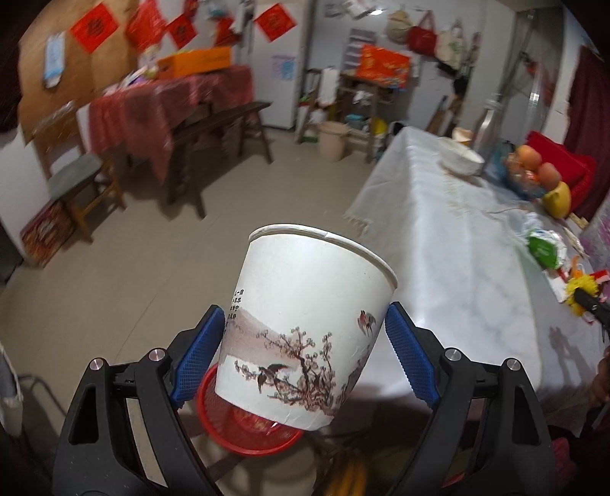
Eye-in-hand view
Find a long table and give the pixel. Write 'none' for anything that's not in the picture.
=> (x=450, y=243)
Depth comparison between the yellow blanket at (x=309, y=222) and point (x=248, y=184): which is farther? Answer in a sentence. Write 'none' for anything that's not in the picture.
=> none
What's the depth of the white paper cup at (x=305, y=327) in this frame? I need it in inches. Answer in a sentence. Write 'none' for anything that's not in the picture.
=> I'd say 3.3 in.
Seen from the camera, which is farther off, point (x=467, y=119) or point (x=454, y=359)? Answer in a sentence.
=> Point (x=467, y=119), it's more distant.
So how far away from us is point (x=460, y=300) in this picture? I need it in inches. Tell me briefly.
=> 8.0 in or so.
